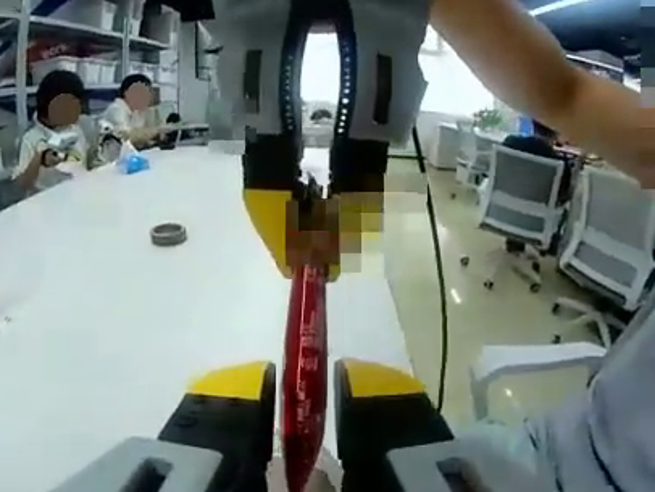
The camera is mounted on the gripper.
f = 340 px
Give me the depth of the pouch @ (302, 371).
0.11 m.

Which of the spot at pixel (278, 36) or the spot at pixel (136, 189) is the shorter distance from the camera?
The spot at pixel (278, 36).

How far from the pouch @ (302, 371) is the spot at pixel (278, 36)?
0.12 m.

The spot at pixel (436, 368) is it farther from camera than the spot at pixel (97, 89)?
No.

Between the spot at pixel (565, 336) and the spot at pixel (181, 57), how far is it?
5.36 m.

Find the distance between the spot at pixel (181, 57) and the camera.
4.04 m.

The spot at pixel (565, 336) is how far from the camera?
1.53 m.

